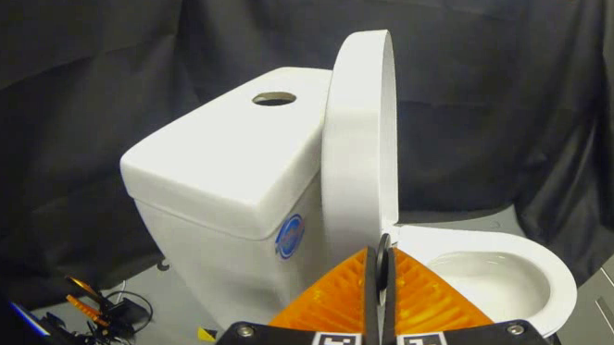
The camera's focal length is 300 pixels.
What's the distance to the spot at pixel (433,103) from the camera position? Approximately 93 cm
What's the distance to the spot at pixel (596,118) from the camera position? Approximately 75 cm
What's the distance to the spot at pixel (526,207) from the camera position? Approximately 104 cm
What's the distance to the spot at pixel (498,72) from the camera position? Approximately 85 cm
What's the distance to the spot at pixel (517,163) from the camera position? Approximately 103 cm
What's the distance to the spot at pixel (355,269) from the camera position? Approximately 13 cm
